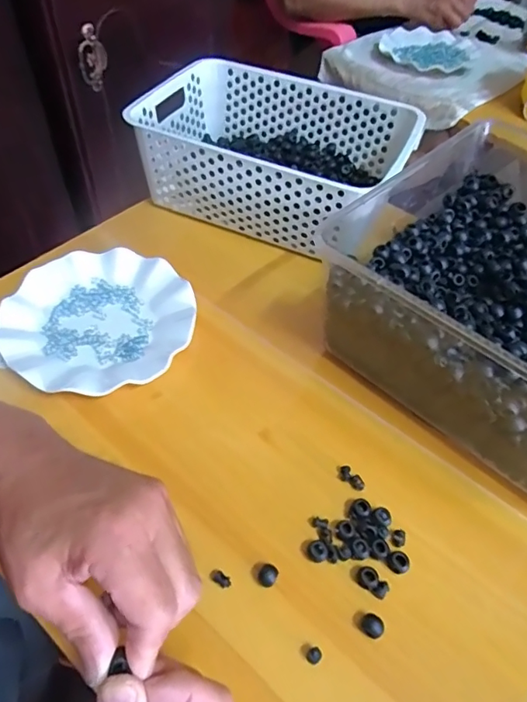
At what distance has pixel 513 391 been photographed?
376 mm

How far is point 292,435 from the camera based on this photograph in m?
0.441

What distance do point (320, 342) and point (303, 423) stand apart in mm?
110

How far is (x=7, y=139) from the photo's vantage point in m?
0.750

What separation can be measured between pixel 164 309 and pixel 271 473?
20.4cm

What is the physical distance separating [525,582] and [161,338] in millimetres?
367

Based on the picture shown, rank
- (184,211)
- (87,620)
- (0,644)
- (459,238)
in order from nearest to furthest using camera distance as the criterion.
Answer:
(87,620) < (0,644) < (459,238) < (184,211)

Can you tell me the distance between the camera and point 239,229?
0.601 metres

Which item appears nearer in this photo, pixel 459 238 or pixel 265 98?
pixel 459 238

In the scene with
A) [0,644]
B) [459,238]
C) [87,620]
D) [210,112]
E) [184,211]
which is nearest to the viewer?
[87,620]

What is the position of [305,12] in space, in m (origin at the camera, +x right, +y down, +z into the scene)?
(0.087, -0.706, 1.053)

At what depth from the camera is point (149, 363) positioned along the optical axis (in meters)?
0.470

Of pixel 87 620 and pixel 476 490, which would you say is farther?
pixel 476 490

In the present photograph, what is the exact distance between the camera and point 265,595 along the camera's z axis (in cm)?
35.7

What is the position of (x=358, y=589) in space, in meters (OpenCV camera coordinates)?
(0.068, 0.172, 0.362)

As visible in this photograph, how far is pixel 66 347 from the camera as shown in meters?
0.482

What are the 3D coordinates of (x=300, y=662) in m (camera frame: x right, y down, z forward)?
(0.025, 0.209, 0.334)

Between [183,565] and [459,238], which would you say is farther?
[459,238]

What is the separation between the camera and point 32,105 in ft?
2.407

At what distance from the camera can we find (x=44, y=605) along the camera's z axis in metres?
0.238

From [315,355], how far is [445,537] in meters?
0.209

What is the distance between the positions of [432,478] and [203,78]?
579mm
